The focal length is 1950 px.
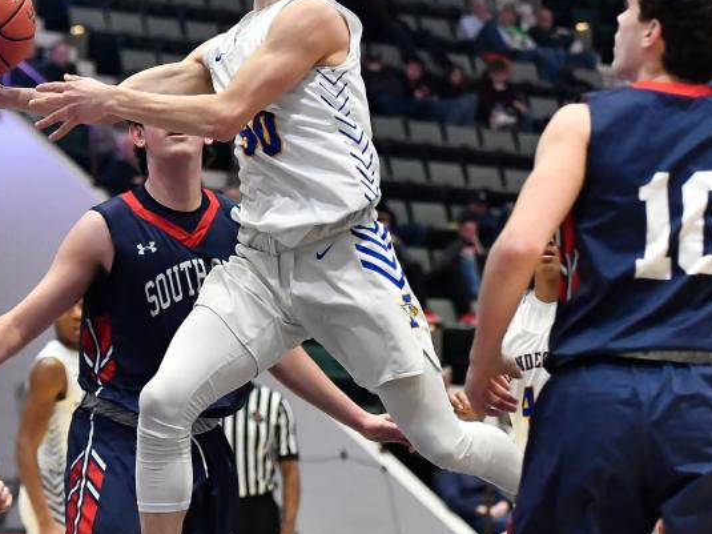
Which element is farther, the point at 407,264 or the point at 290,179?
the point at 407,264

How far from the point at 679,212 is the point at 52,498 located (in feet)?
17.0

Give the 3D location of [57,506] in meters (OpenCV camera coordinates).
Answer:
(-1.30, 1.04, 8.47)

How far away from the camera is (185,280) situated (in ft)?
17.9

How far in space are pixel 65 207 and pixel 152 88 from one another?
1021 cm

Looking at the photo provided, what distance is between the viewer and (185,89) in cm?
517

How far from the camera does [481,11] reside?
21.8m

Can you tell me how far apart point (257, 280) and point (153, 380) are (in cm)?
38

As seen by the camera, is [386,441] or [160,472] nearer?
[160,472]

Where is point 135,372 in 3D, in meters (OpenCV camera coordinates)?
(-0.62, 0.29, 5.42)

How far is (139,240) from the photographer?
214 inches

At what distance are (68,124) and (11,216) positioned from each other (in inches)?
446

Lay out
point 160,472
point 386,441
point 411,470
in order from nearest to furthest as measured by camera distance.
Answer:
point 160,472, point 386,441, point 411,470

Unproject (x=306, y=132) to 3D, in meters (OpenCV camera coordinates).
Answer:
(-0.12, -0.34, 4.94)

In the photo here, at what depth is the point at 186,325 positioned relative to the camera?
487 centimetres

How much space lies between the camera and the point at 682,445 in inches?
147

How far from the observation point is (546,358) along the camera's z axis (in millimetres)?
3970

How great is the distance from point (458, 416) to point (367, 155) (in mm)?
892

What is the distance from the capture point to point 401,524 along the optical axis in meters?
13.2

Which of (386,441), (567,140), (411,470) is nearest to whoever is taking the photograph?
(567,140)

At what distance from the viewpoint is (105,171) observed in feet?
50.4

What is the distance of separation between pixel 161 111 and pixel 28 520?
13.5 feet

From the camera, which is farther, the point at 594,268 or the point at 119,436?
the point at 119,436
